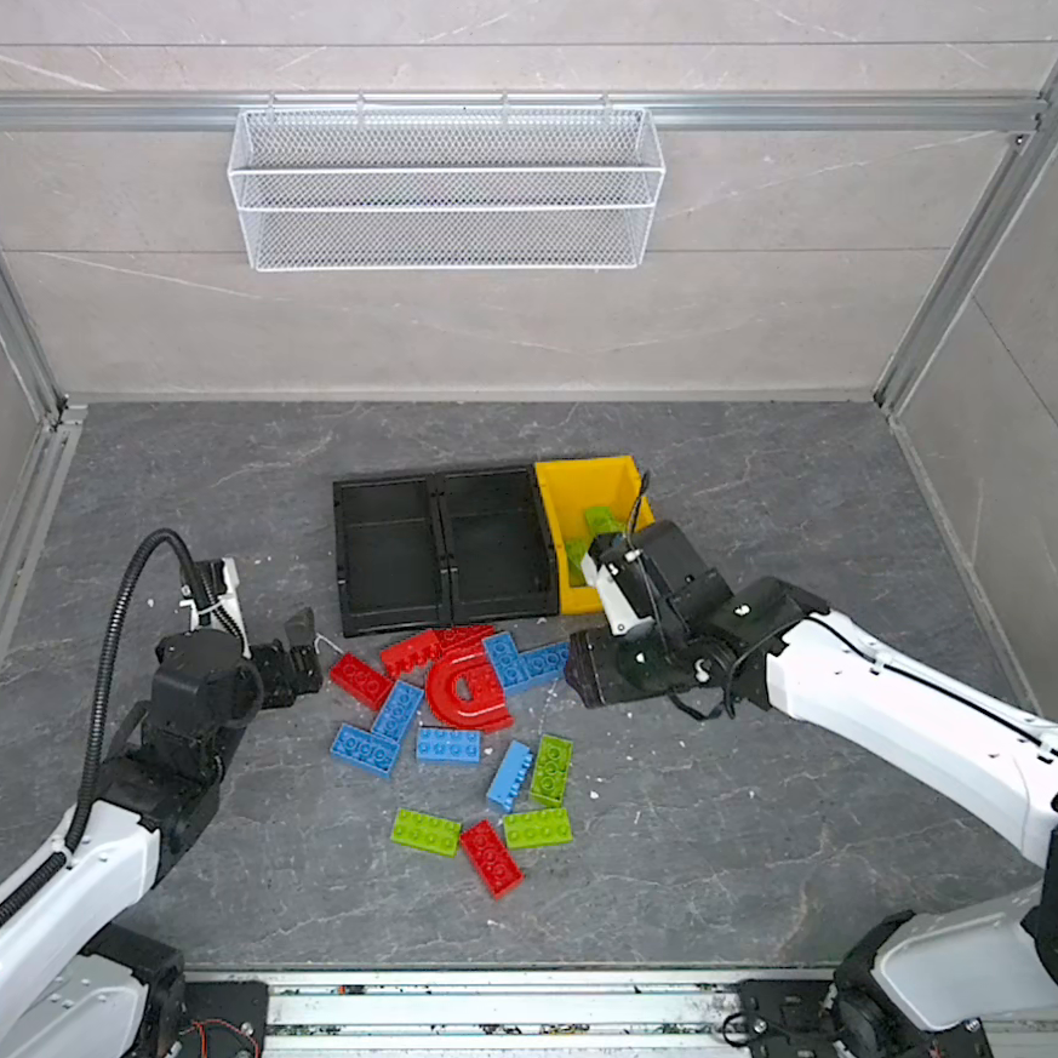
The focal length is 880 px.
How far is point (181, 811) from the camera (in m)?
0.62
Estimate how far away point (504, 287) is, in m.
1.13
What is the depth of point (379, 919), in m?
0.81
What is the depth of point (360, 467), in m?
1.16
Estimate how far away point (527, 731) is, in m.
0.93
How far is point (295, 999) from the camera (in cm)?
77.8
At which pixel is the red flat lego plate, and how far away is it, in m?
(372, 687), 0.935 m
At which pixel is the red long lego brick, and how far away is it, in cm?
(418, 653), 95.9 cm
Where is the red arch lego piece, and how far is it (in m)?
(467, 690), 0.946 m
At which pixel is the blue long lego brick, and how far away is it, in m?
(396, 714), 0.919 m
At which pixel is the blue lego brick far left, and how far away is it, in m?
(361, 747), 0.898 m
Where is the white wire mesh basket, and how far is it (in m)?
(308, 199), 0.903 m
